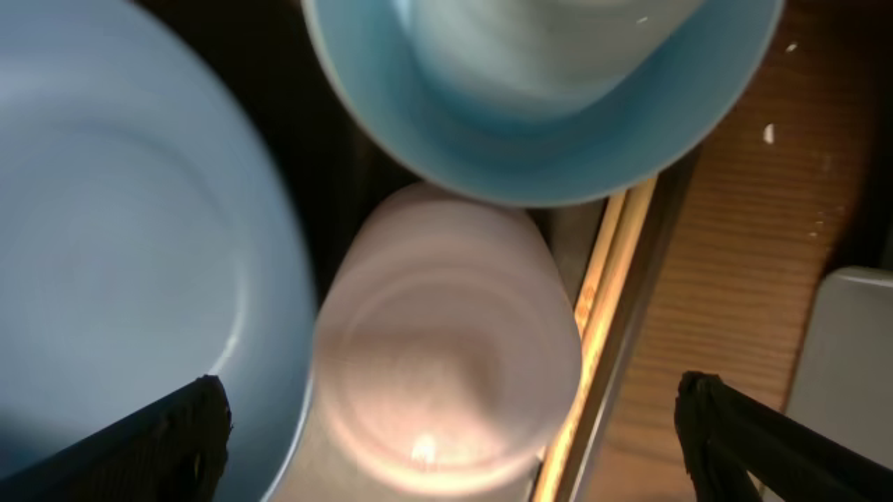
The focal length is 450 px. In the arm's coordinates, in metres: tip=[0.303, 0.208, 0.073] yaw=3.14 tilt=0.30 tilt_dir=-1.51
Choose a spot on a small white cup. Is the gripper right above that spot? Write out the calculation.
Small white cup: at (447, 335)
Spot straight below the gripper: (441, 413)
Error right in the picture ≈ 0.001 m
Error up in the picture ≈ 0.018 m
Picture right, in the arm's axes = (cos(yaw), sin(yaw)) = (cos(3.14), sin(3.14)) = (-1.000, 0.002)
Picture up, in the arm's axes = (-sin(yaw), cos(yaw)) = (-0.002, -1.000)
Move = error right × picture right + error up × picture up = 0.001 × (-1.000, 0.002) + 0.018 × (-0.002, -1.000) = (-0.001, -0.018) m
Goal = tip + move = (0.303, 0.208) + (-0.001, -0.018) = (0.302, 0.190) m
Length of the move = √((-0.001)² + (-0.018)²) = 0.018 m
Lined up (within 0.02 m)? 0.018 < 0.02, so yes
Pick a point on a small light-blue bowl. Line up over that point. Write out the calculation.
Small light-blue bowl: at (537, 165)
Spot straight below the gripper: (441, 413)
Error right in the picture ≈ 0.029 m
Error up in the picture ≈ 0.055 m
Picture right, in the arm's axes = (cos(yaw), sin(yaw)) = (cos(3.14), sin(3.14)) = (-1.000, 0.002)
Picture up, in the arm's axes = (-sin(yaw), cos(yaw)) = (-0.002, -1.000)
Move = error right × picture right + error up × picture up = 0.029 × (-1.000, 0.002) + 0.055 × (-0.002, -1.000) = (-0.029, -0.055) m
Goal = tip + move = (0.303, 0.208) + (-0.029, -0.055) = (0.274, 0.153) m
Length of the move = √((-0.029)² + (-0.055)²) = 0.062 m
Already lined up (within 0.02 m)? 0.062 ≥ 0.02, so no
